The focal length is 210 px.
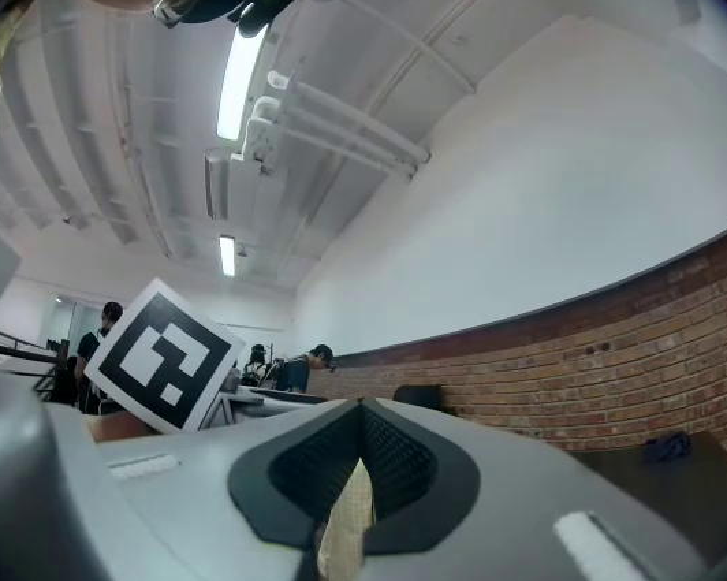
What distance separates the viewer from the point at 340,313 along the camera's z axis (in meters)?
2.471

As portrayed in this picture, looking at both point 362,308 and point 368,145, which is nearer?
point 368,145

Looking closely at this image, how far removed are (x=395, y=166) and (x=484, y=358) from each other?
1598 mm

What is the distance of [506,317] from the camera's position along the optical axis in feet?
2.934

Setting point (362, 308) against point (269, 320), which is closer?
point (362, 308)

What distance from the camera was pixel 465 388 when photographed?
110.2 cm

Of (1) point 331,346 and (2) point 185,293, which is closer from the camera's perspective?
(1) point 331,346

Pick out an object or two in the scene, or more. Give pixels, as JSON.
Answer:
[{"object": "garment", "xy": [345, 533]}]

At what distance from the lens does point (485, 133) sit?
1.066m

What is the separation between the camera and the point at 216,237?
3100mm

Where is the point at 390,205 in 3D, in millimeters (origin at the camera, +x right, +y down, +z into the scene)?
(256, -823, 1919)

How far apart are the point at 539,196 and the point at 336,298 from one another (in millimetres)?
2270

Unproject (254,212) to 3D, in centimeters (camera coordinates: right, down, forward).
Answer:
(-111.4, -80.8, 192.5)

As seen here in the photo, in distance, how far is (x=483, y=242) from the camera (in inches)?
41.69

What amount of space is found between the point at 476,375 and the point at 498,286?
0.531 metres

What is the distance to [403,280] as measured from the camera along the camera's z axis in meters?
1.597

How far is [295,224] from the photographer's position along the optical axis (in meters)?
2.818

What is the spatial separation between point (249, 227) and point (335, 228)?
1.144 m
